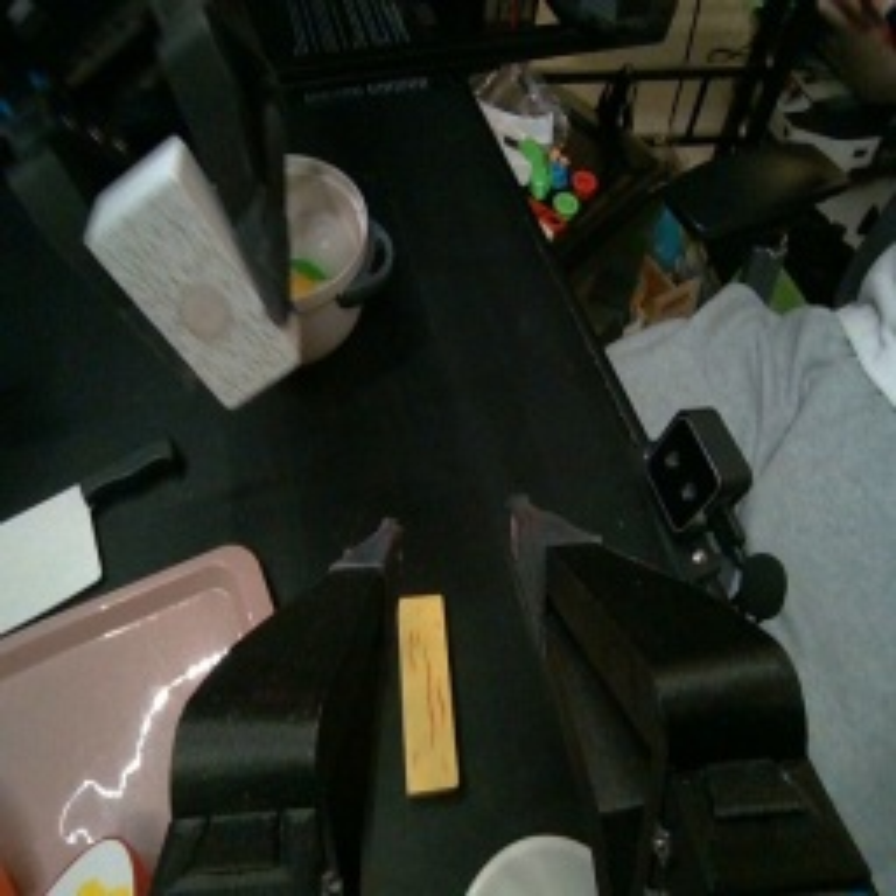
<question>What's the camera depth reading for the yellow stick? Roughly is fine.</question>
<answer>roughly 28 cm</answer>
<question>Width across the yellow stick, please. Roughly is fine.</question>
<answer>roughly 3 cm</answer>
